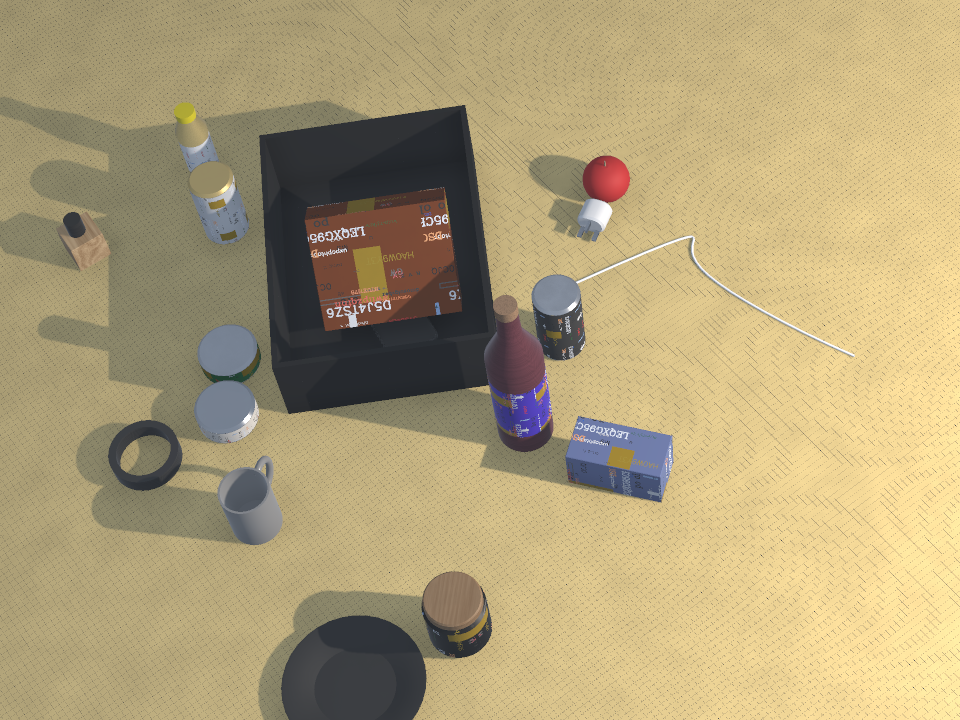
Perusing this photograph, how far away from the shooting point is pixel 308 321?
2775 millimetres

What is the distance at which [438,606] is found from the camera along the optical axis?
2.416 m

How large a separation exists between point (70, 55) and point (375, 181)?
0.576m

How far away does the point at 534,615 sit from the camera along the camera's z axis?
2.501 meters

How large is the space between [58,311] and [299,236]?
36.5 centimetres

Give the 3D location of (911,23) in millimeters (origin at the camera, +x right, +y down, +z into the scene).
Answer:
(652, -508, 2953)

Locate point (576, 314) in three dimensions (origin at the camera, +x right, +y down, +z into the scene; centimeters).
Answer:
(12.9, -6.1, 262.0)

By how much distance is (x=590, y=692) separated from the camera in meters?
2.438

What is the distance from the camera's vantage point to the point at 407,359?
2614mm

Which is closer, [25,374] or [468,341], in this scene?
[468,341]

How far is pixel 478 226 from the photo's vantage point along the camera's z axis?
2.687 metres

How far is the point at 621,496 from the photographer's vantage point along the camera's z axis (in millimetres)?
2579

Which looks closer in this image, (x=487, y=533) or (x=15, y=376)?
(x=487, y=533)

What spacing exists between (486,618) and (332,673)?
21.4cm

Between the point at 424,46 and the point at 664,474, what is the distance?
2.839ft

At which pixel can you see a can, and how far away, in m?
[218,202], 2.777 m

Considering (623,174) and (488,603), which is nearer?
(488,603)

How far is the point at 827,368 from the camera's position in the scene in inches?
104.30
